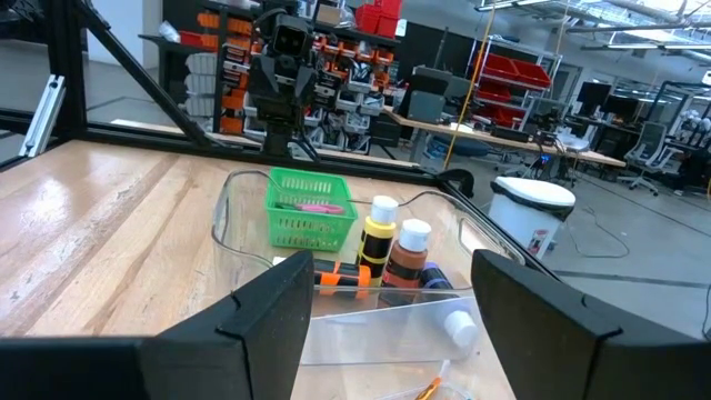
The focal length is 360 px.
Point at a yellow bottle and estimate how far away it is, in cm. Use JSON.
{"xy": [379, 229], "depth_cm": 37.5}
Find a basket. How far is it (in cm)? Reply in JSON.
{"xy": [302, 229], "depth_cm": 43.6}
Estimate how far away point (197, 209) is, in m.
0.497
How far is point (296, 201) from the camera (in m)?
0.561
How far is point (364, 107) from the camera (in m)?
2.407
